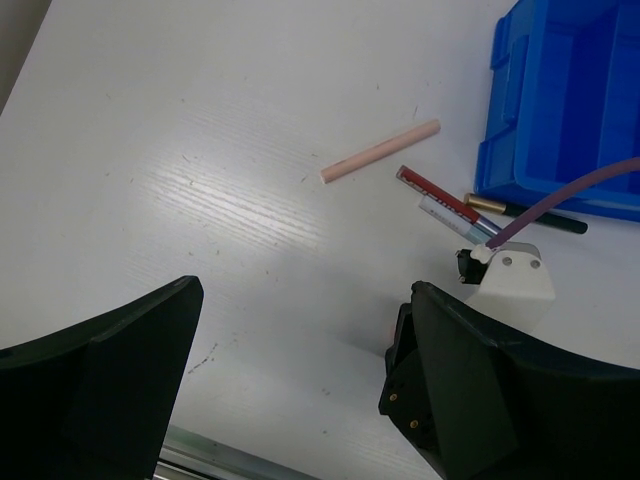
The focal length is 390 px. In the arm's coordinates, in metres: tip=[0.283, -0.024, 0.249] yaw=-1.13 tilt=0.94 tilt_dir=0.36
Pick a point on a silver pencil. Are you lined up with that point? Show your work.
Silver pencil: at (455, 218)
Going straight down, the gripper lands at: (288, 272)
Gap right in the image ≈ 0.166 m
Gap up in the image ≈ 0.053 m
Image right, in the arm's axes = (cos(yaw), sin(yaw)) = (cos(-1.13), sin(-1.13)) = (0.427, -0.904)
Image up, in the arm's axes = (-sin(yaw), cos(yaw)) = (0.904, 0.427)
Move = gap right * image right + gap up * image up = 0.166 * (0.427, -0.904) + 0.053 * (0.904, 0.427) = (0.119, -0.127) m
Goal = tip + move = (0.283, -0.024) + (0.119, -0.127) = (0.402, -0.151) m
Length of the move = sqrt(0.119^2 + (-0.127)^2) = 0.174 m
Lined up (within 0.02 m)? 0.174 >= 0.02, so no
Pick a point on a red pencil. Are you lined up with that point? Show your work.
Red pencil: at (440, 195)
Going straight down, the gripper lands at: (288, 272)
Gap right in the image ≈ 0.150 m
Gap up in the image ≈ 0.076 m
Image right, in the arm's axes = (cos(yaw), sin(yaw)) = (cos(-1.13), sin(-1.13)) = (0.427, -0.904)
Image up, in the arm's axes = (-sin(yaw), cos(yaw)) = (0.904, 0.427)
Move = gap right * image right + gap up * image up = 0.150 * (0.427, -0.904) + 0.076 * (0.904, 0.427) = (0.133, -0.103) m
Goal = tip + move = (0.283, -0.024) + (0.133, -0.103) = (0.416, -0.127) m
Length of the move = sqrt(0.133^2 + (-0.103)^2) = 0.168 m
Lined up (within 0.02 m)? 0.168 >= 0.02, so no
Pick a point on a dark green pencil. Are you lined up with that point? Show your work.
Dark green pencil: at (562, 222)
Going straight down, the gripper lands at: (288, 272)
Gap right in the image ≈ 0.278 m
Gap up in the image ≈ 0.051 m
Image right, in the arm's axes = (cos(yaw), sin(yaw)) = (cos(-1.13), sin(-1.13)) = (0.427, -0.904)
Image up, in the arm's axes = (-sin(yaw), cos(yaw)) = (0.904, 0.427)
Move = gap right * image right + gap up * image up = 0.278 * (0.427, -0.904) + 0.051 * (0.904, 0.427) = (0.165, -0.230) m
Goal = tip + move = (0.283, -0.024) + (0.165, -0.230) = (0.448, -0.254) m
Length of the move = sqrt(0.165^2 + (-0.230)^2) = 0.283 m
Lined up (within 0.02 m)? 0.283 >= 0.02, so no
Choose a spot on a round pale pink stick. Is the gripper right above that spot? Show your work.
Round pale pink stick: at (380, 152)
Going straight down, the gripper lands at: (288, 272)
Gap right in the image ≈ 0.091 m
Gap up in the image ≈ 0.120 m
Image right, in the arm's axes = (cos(yaw), sin(yaw)) = (cos(-1.13), sin(-1.13)) = (0.427, -0.904)
Image up, in the arm's axes = (-sin(yaw), cos(yaw)) = (0.904, 0.427)
Move = gap right * image right + gap up * image up = 0.091 * (0.427, -0.904) + 0.120 * (0.904, 0.427) = (0.147, -0.031) m
Goal = tip + move = (0.283, -0.024) + (0.147, -0.031) = (0.430, -0.055) m
Length of the move = sqrt(0.147^2 + (-0.031)^2) = 0.150 m
Lined up (within 0.02 m)? 0.150 >= 0.02, so no
